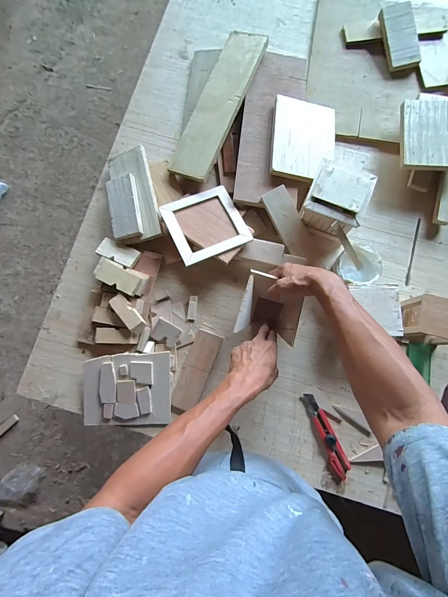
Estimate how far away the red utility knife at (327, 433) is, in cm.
56.6
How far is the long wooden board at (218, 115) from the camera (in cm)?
64.2
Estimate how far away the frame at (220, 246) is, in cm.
59.2
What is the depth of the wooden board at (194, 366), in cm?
58.8
